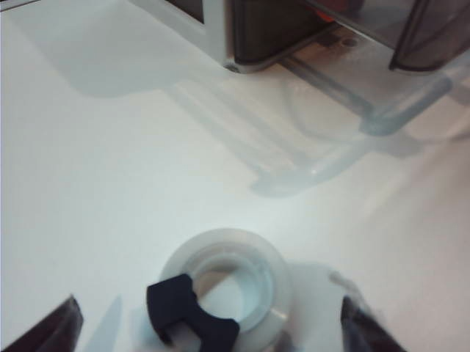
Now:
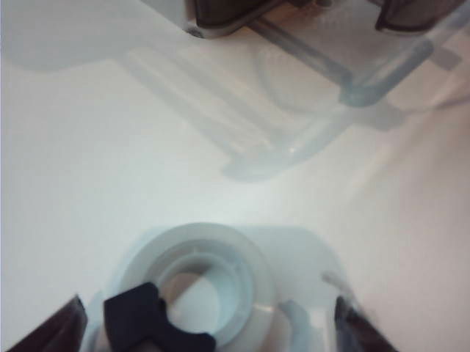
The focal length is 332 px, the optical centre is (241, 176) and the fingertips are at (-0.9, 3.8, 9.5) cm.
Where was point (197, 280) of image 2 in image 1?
[224, 278]
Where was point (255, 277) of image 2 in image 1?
[275, 277]
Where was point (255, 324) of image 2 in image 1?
[273, 317]
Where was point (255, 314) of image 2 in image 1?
[274, 308]
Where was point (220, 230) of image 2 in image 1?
[247, 235]
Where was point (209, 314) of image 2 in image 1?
[234, 307]
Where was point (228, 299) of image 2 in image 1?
[251, 295]
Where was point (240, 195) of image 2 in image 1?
[265, 208]
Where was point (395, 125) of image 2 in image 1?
[412, 153]
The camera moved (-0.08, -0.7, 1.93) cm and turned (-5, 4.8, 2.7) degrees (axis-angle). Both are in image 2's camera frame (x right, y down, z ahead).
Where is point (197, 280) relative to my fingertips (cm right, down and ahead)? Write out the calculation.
Same point in image 1: (224, 278)
Lens distortion: small
Corrected for the turn = (224, 278) rotated by (5, -4.8, -2.7) degrees = (201, 249)
Shift in y = 249 - 280 = -31 px
Pixels from centre = 249 - 176 = 73 px
Depth = (focal length * move down - pixels from centre * move ahead) / shift = (332 * (-0.7) - 73 * 1.93) / (-31) = (-232.4 - 140.89) / (-31) = -373.29 / (-31) = 12.0 cm
Right of the camera = (x - centre x) * depth / focal length = (197 - 241) * 12.0 / 332 = -1.6 cm
Down from the camera = (y - centre y) * depth / focal length = (280 - 176) * 12.0 / 332 = 3.8 cm
From the fingertips = (right, down, depth) - fingertips = (-1.6, 3.8, 12.0) - (-0.9, 3.8, 9.5) = (-0.7, 0.0, 2.5) cm
If I closed now, would that point be between the fingertips? no
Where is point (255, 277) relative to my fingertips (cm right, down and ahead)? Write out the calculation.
Same point in image 1: (275, 277)
Lens distortion: small
Corrected for the turn = (275, 277) rotated by (5, -4.8, -2.7) degrees = (251, 245)
Shift in y = 245 - 277 = -32 px
Pixels from centre = 245 - 176 = 69 px
Depth = (focal length * move down - pixels from centre * move ahead) / shift = (332 * (-0.7) - 69 * 1.93) / (-32) = (-232.4 - 133.17) / (-32) = -365.57 / (-32) = 11.4 cm
Right of the camera = (x - centre x) * depth / focal length = (255 - 241) * 11.4 / 332 = 0.5 cm
Down from the camera = (y - centre y) * depth / focal length = (277 - 176) * 11.4 / 332 = 3.5 cm
From the fingertips = (right, down, depth) - fingertips = (0.5, 3.5, 11.4) - (-0.9, 3.8, 9.5) = (1.4, -0.3, 1.9) cm
If I closed now, would that point be between the fingertips? no
